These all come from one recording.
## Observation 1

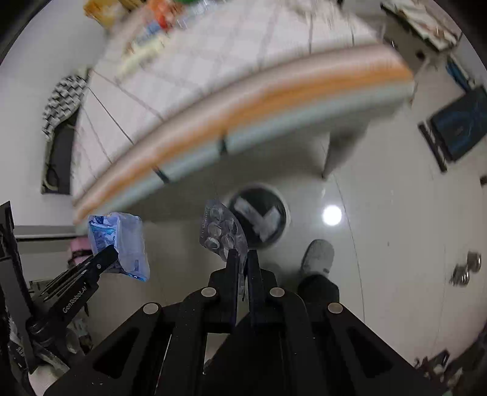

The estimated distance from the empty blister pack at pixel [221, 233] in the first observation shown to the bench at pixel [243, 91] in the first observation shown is 15 cm.
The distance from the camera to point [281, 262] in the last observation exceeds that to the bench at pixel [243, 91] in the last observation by 67 cm.
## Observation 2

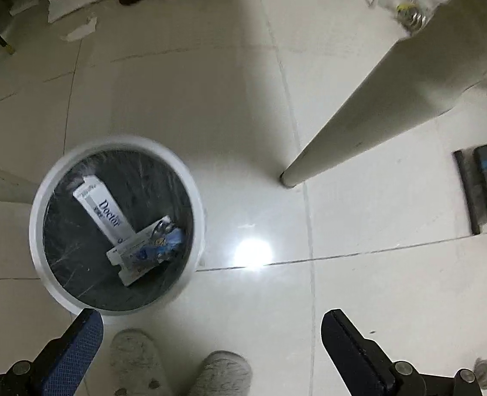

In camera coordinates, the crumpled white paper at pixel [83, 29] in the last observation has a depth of 40 cm.
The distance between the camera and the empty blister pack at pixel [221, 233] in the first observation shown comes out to 17 cm.
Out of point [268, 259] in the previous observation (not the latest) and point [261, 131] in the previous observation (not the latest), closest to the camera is point [261, 131] in the previous observation (not the latest).
